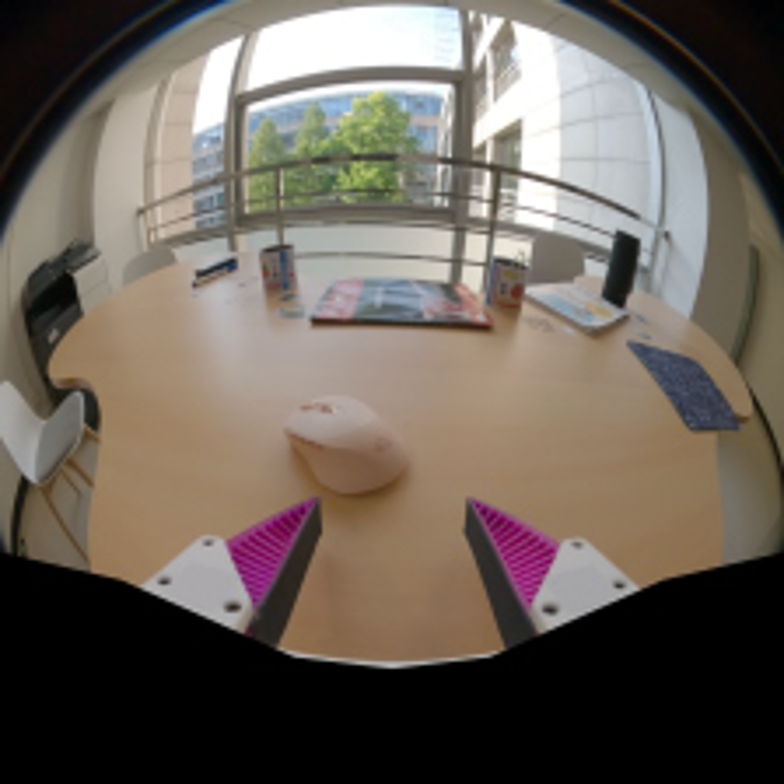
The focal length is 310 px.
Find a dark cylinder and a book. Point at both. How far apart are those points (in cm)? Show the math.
Dark cylinder: pixel (621, 267), depth ≈ 58.1 cm
Book: pixel (348, 299), depth ≈ 49.9 cm
Difference across the image ≈ 69.6 cm
Depth difference = 58.1 - 49.9 = 8.2 cm
Straight-line distance = sqrt(difference across the image^2 + depth difference^2) = sqrt(69.6^2 + 8.2^2) = 70.1 cm
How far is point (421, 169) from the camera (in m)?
1.441
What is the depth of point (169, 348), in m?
0.394
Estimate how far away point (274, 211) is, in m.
1.621
